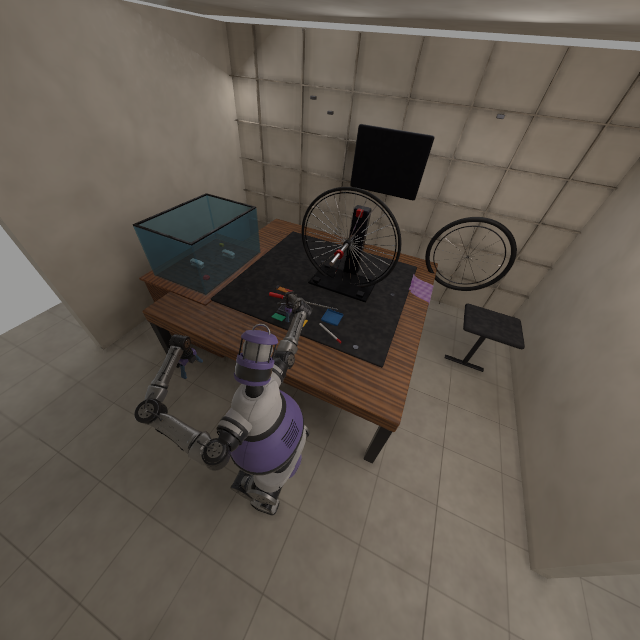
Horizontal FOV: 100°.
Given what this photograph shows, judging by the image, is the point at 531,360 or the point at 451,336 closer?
the point at 531,360

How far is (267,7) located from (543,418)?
3.827 meters

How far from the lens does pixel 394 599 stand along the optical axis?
157.6cm

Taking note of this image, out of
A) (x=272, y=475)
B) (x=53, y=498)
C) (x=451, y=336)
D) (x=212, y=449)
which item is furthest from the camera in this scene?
(x=451, y=336)

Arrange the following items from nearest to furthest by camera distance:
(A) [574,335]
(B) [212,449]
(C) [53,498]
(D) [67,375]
(B) [212,449]
(C) [53,498]
(A) [574,335]
(D) [67,375]

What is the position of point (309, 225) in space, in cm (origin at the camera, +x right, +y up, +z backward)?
(-14.8, 132.9, -373.9)

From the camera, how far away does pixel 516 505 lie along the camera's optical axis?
77.54 inches

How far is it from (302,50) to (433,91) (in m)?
1.307

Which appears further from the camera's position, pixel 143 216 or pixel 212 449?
pixel 143 216

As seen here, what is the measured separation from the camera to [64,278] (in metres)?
2.172

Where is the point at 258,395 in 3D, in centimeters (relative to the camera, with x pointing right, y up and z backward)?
(-26.1, -32.0, -112.6)

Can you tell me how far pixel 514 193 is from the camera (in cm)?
258.1

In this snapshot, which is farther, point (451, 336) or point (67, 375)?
point (451, 336)

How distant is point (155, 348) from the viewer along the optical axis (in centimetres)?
274.4

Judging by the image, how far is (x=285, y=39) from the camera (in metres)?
2.577

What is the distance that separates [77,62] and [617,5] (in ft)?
9.917

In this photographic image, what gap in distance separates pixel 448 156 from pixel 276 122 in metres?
1.950

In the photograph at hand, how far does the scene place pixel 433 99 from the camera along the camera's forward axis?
7.891ft

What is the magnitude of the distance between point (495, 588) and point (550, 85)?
3.559m

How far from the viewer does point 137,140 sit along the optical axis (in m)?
2.320

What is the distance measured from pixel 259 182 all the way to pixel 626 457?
4217mm

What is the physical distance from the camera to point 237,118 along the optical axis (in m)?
3.233

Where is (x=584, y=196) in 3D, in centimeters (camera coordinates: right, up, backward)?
(237.8, 111.0, -238.9)
